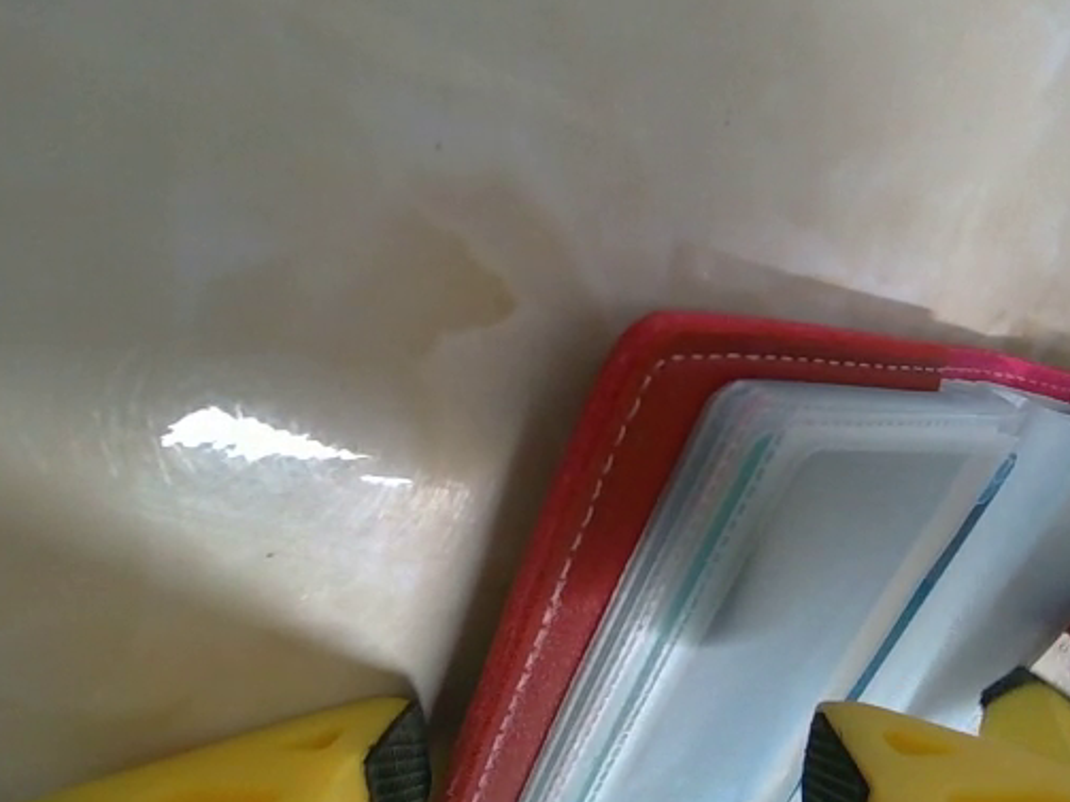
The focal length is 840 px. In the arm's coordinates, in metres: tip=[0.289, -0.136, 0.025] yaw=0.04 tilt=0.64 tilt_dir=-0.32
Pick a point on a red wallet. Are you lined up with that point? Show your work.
Red wallet: at (577, 554)
Spot straight below the gripper: (606, 731)
Gap right in the image ≈ -0.001 m
Gap up in the image ≈ 0.026 m
Image right, in the arm's axes = (cos(yaw), sin(yaw)) = (cos(0.04), sin(0.04)) = (0.999, 0.040)
Image up, in the arm's axes = (-sin(yaw), cos(yaw)) = (-0.040, 0.999)
Move = gap right × image right + gap up × image up = -0.001 × (0.999, 0.040) + 0.026 × (-0.040, 0.999) = (-0.002, 0.026) m
New position = tip + move = (0.289, -0.136) + (-0.002, 0.026) = (0.287, -0.110) m
Distance to move = √((-0.002)² + 0.026²) = 0.026 m
Lined up (within 0.02 m)? 0.026 ≥ 0.02, so no
